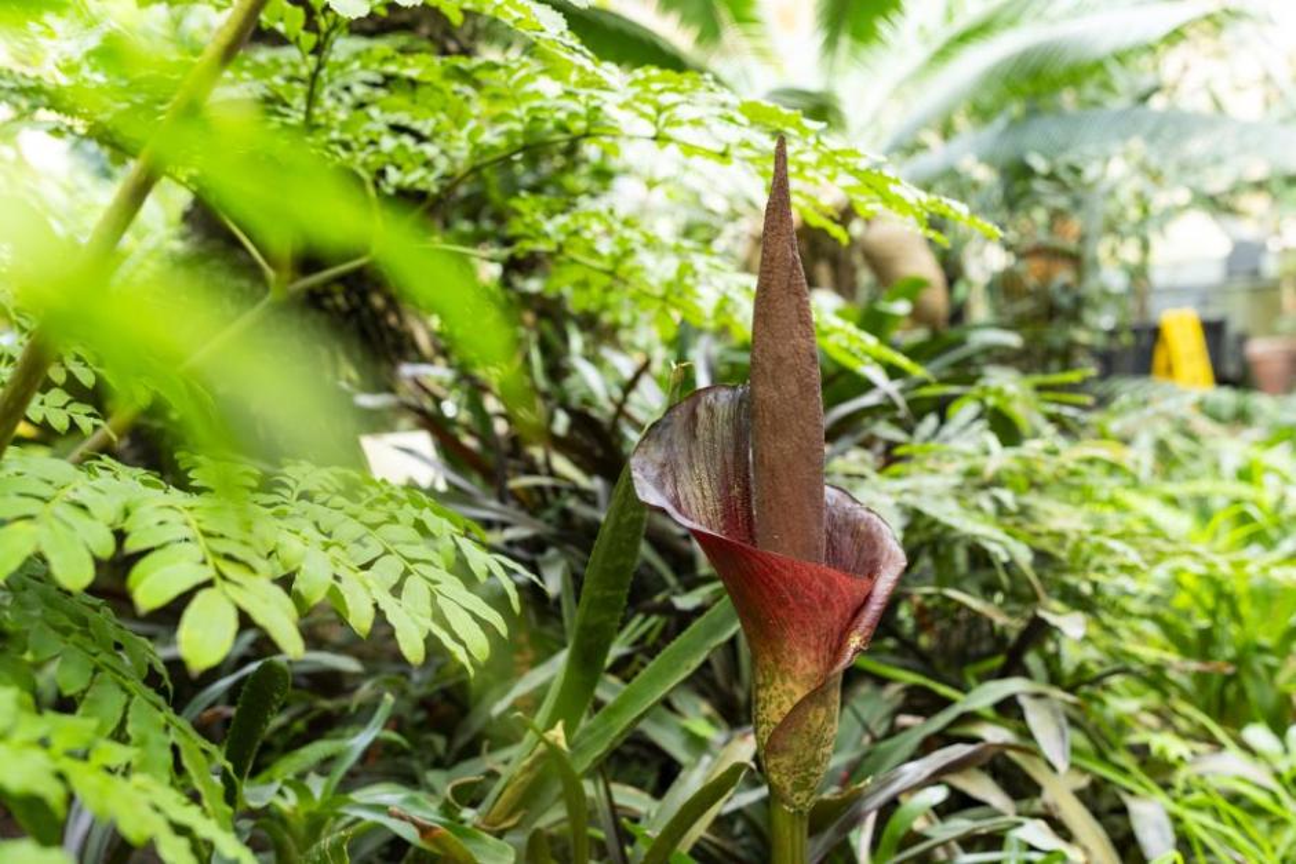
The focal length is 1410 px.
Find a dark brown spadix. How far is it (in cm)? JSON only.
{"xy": [785, 393], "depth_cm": 147.5}
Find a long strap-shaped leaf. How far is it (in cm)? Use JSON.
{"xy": [599, 609], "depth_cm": 179.0}
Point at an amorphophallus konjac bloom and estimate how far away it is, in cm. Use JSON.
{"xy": [779, 520], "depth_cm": 149.6}
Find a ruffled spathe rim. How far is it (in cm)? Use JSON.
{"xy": [757, 579], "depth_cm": 144.0}
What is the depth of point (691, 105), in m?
1.84
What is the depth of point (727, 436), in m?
1.58
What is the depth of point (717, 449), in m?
1.57
